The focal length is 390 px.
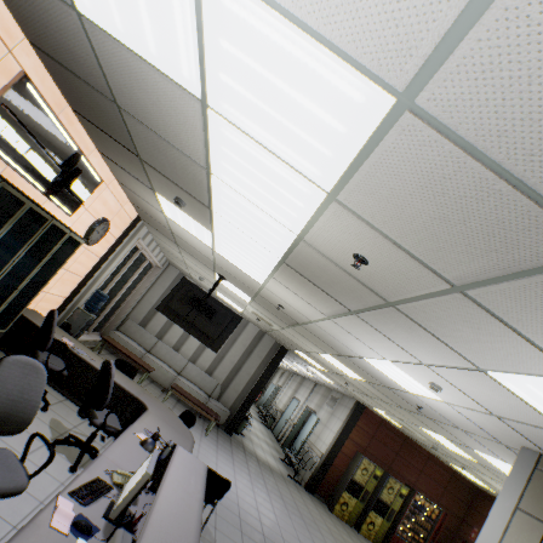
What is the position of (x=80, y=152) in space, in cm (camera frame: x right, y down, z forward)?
(-248, -155, 506)

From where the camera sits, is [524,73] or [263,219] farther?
[263,219]

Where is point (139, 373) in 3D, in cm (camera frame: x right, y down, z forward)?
(-402, 314, 1194)

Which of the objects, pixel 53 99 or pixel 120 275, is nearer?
pixel 53 99

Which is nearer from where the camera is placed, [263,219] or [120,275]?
[263,219]

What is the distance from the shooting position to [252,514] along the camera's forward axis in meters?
7.17

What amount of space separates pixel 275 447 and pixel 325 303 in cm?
1355

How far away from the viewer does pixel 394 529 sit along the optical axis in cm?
1189

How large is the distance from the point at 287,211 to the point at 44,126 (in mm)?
3038

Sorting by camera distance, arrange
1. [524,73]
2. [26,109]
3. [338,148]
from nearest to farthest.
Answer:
[524,73] → [338,148] → [26,109]

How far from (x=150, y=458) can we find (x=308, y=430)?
44.0ft

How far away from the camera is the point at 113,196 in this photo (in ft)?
22.1

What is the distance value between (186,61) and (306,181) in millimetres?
976

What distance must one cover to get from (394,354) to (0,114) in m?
4.95

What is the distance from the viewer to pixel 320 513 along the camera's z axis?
35.6ft

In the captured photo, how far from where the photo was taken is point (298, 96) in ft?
6.03

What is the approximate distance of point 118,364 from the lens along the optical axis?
7.32 metres

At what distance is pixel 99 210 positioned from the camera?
6627 mm

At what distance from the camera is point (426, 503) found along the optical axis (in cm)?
1217

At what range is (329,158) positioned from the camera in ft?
6.95

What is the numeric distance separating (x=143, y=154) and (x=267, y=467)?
34.5 feet

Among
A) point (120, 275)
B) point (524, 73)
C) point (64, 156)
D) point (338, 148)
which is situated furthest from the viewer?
point (120, 275)

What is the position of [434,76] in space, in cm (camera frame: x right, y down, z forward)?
(56, -67, 132)
